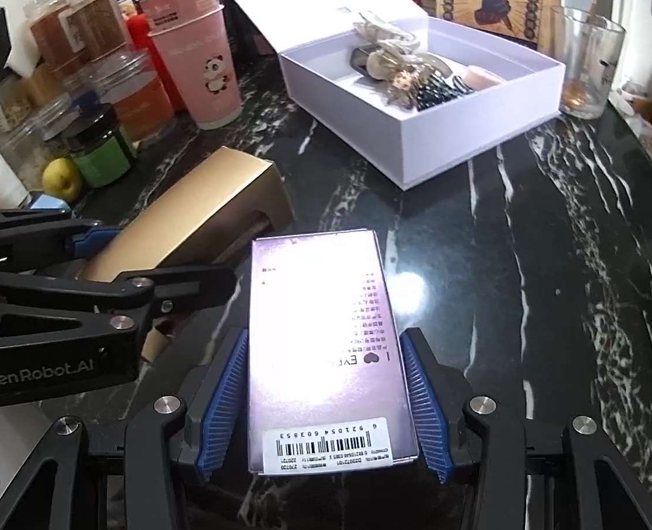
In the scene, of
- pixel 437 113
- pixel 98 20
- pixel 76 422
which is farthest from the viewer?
pixel 98 20

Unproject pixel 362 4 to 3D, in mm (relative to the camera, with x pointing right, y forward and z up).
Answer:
(49, 383, 344)

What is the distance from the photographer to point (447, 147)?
0.835ft

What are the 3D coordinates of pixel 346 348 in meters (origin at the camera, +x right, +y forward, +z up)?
(0.007, 0.115, -0.027)

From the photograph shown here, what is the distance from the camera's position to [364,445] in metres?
0.096

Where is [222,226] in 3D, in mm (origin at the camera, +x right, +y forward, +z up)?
(-43, 144, 16)

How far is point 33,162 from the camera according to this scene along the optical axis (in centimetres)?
33.8

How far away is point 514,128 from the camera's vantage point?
279 millimetres

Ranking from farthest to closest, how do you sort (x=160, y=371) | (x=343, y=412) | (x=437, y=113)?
(x=437, y=113) → (x=160, y=371) → (x=343, y=412)

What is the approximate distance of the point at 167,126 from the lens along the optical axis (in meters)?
0.395

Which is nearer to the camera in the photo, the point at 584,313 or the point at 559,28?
the point at 584,313

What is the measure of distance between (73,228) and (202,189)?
0.068 metres

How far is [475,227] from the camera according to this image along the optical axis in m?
0.230

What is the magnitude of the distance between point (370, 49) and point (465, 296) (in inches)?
12.17

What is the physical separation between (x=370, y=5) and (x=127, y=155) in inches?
14.36

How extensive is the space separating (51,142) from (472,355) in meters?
0.482

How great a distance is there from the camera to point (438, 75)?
33.1cm

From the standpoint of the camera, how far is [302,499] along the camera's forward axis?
0.482 feet

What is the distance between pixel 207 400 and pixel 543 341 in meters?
0.176

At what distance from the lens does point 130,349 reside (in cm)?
8.6

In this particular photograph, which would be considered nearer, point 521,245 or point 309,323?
point 309,323

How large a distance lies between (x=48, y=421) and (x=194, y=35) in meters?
0.365
